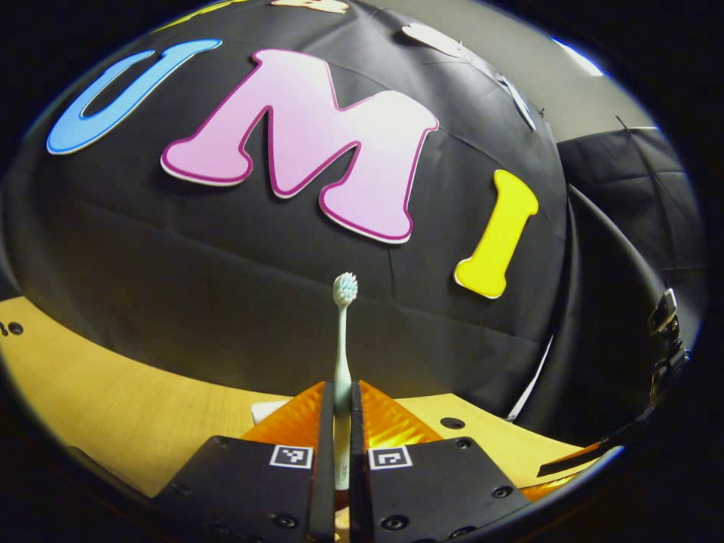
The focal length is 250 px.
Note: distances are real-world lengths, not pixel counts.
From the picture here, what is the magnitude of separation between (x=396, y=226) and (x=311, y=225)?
0.416ft

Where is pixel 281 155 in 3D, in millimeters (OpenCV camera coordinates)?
(-99, -168, 261)

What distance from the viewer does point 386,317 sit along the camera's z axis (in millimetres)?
377

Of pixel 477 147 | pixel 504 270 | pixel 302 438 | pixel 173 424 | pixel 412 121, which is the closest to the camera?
pixel 302 438

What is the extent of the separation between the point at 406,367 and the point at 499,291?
0.28 metres

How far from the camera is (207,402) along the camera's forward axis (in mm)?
244

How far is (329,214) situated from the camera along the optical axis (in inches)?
12.09

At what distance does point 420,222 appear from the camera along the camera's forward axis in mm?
370

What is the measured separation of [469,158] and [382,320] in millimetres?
387

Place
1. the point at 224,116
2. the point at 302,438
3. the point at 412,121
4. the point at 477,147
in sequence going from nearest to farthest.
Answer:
1. the point at 302,438
2. the point at 224,116
3. the point at 412,121
4. the point at 477,147

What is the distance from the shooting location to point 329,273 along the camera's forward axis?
1.067ft

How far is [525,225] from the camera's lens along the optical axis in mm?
483

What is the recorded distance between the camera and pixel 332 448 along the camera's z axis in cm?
6.2

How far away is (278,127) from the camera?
24.8 cm

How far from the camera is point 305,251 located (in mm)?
306

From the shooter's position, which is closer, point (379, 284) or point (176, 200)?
point (176, 200)

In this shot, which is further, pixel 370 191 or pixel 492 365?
pixel 492 365

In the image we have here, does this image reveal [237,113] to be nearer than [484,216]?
Yes

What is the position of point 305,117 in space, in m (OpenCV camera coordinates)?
(-0.072, -0.239, 0.259)

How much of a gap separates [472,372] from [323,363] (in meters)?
0.39

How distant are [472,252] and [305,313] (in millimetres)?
327

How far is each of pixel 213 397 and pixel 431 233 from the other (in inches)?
17.85

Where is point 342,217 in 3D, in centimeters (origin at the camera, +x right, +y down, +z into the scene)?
(-2.6, -8.2, 31.5)
